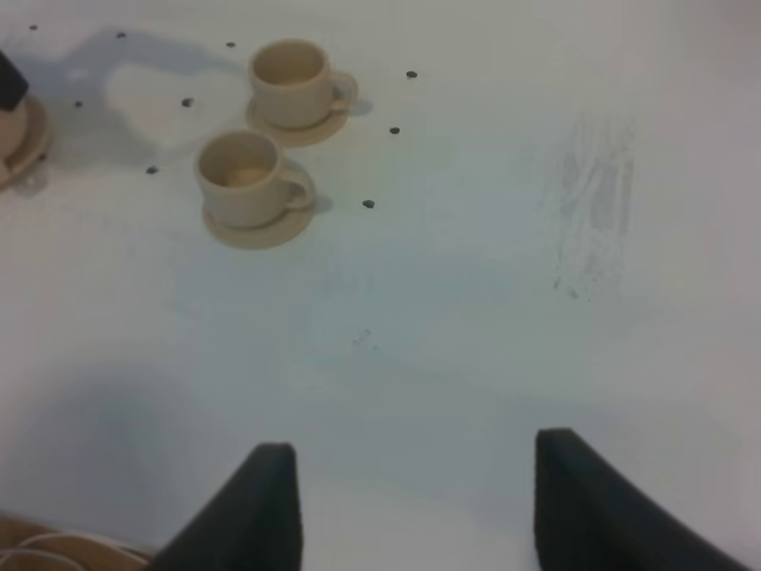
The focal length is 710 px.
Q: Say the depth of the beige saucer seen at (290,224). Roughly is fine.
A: ~47 centimetres
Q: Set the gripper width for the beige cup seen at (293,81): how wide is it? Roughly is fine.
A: ~6 centimetres
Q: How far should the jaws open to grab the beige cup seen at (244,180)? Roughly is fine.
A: ~5 centimetres
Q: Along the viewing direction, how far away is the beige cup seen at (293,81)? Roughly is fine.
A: ~53 centimetres
